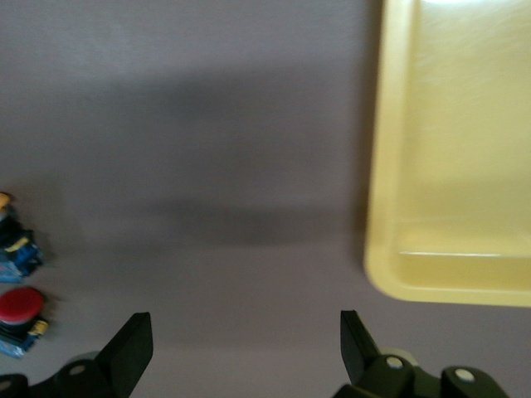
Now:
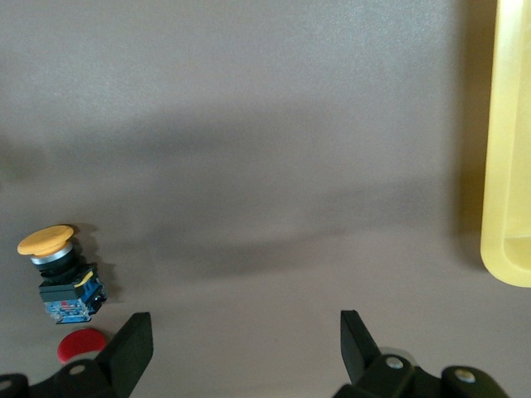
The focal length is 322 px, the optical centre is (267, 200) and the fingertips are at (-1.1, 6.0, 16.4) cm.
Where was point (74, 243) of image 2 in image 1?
[10, 210]
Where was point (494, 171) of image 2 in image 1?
[381, 190]
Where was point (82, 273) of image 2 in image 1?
[14, 238]
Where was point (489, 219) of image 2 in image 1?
[373, 237]
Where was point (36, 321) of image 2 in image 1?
out of view
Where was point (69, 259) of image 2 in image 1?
[3, 225]
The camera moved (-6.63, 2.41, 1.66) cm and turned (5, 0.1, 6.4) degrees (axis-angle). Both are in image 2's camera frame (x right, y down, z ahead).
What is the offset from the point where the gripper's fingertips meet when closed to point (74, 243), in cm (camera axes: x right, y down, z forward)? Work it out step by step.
Same point in image 1: (10, 210)
Lens distortion: small
With the camera's turn undone = (10, 210) rotated by (-5, -0.1, -6.4) degrees = (11, 267)
Parallax in x = 11 - 74 = -63 px
Pixels from centre = 11 - 267 = -256 px
Depth = (focal length * move right - pixels from centre * move ahead) / parallax = (322 * (-6.63) - (-256) * 1.66) / (-63) = (-2134.86 - (-424.96)) / (-63) = -1709.9 / (-63) = 27.1 cm
Right of the camera = (x - centre x) * depth / focal length = (74 - 267) * 27.1 / 322 = -16.2 cm
Down from the camera = (y - centre y) * depth / focal length = (243 - 200) * 27.1 / 322 = 3.6 cm
Offset = (right, down, depth) - fingertips = (-16.2, 3.6, 27.1) - (-1.1, 6.0, 16.4) = (-15.1, -2.4, 10.7) cm
Between the fingers? no
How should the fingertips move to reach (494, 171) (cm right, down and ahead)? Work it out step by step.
Same point in image 1: (381, 190)
Lens distortion: small
With the camera's turn undone = (381, 190) rotated by (-5, -0.1, -6.4) degrees = (380, 205)
Parallax in x = 380 - 494 = -114 px
Pixels from centre = 380 - 267 = 113 px
Depth = (focal length * move right - pixels from centre * move ahead) / parallax = (322 * (-6.63) - 113 * 1.66) / (-114) = (-2134.86 - 187.58) / (-114) = -2322.44 / (-114) = 20.4 cm
Right of the camera: about 14.6 cm
Down from the camera: about -1.9 cm
Offset = (right, down, depth) - fingertips = (14.6, -1.9, 20.4) - (-1.1, 6.0, 16.4) = (15.7, -7.9, 4.0) cm
Between the fingers? no
